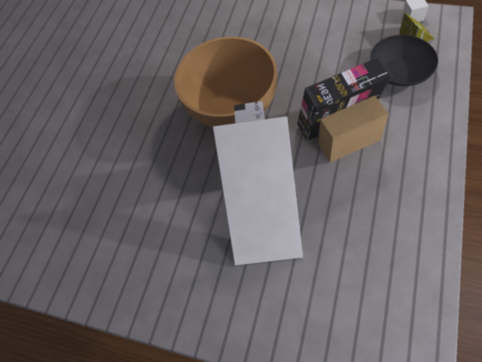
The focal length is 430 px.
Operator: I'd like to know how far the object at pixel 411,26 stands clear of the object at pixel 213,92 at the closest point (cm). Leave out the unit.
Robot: 26.5
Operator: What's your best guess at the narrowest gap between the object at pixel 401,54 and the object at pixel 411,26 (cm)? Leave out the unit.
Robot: 0.6
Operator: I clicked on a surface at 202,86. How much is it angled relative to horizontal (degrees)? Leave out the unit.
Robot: 50
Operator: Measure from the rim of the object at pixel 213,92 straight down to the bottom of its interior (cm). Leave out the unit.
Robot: 8.2
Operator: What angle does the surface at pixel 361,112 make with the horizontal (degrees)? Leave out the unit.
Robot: 0
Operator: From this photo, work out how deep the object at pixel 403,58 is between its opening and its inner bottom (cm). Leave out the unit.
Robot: 3.0
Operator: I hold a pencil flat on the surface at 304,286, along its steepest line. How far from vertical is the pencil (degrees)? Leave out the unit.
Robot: 90
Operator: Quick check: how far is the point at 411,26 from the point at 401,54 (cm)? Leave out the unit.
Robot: 5.1
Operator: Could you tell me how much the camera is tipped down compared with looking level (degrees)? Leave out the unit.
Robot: 61
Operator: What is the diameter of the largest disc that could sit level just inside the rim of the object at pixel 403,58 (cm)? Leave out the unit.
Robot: 10.9
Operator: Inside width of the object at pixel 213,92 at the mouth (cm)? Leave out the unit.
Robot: 15.8
